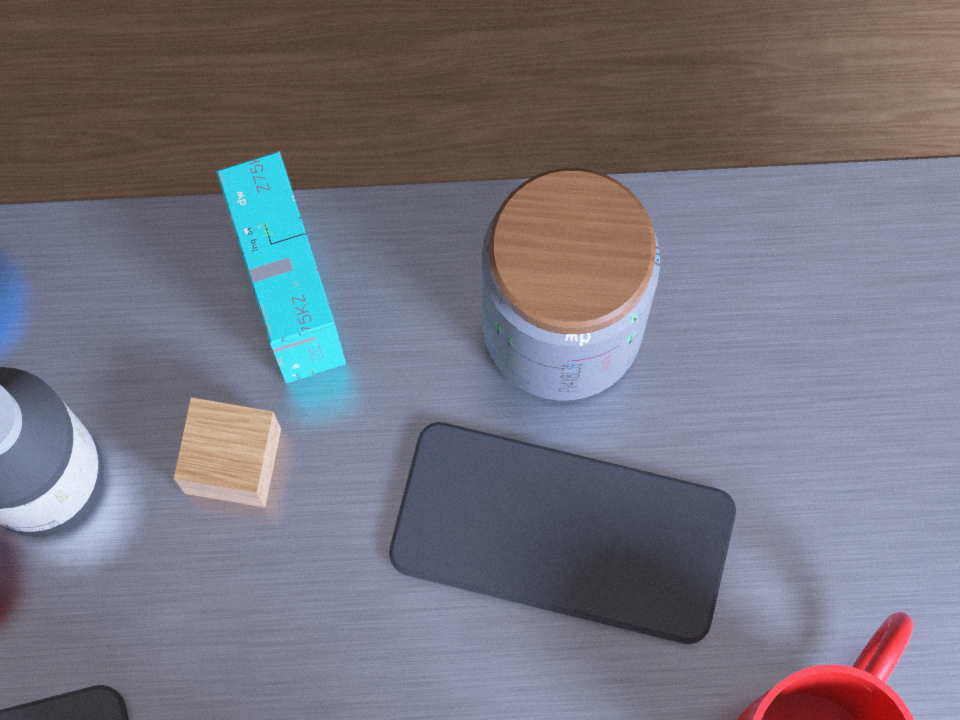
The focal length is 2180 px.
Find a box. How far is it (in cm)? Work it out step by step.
Location: (281, 267)
Edges: (247, 161), (315, 373)
Apparent span = √((315 − 247)² + (373 − 161)²) = 223 px
Actual span ≈ 10.4 cm
Distance = focal length × actual span / apparent span = 2180 × 10.4 / 223 = 101.7 cm
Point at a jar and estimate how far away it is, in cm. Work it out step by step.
Location: (568, 283)
Edges: (482, 284), (656, 284)
Apparent span = 656 − 482 = 174 px
Actual span ≈ 7.2 cm
Distance = focal length × actual span / apparent span = 2180 × 7.2 / 174 = 90.2 cm
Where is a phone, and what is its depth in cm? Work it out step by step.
Location: (563, 532)
Edges: (404, 493), (722, 571)
Apparent span = √((722 − 404)² + (571 − 493)²) = 327 px
Actual span ≈ 14.6 cm
Distance = focal length × actual span / apparent span = 2180 × 14.6 / 327 = 97.3 cm
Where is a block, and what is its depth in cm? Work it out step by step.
Location: (227, 452)
Edges: (219, 499), (236, 405)
Apparent span = √((236 − 219)² + (499 − 405)²) = 96 px
Actual span ≈ 4.4 cm
Distance = focal length × actual span / apparent span = 2180 × 4.4 / 96 = 99.9 cm
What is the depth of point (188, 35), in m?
1.720
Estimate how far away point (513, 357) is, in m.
0.948
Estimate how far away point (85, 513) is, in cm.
98.4
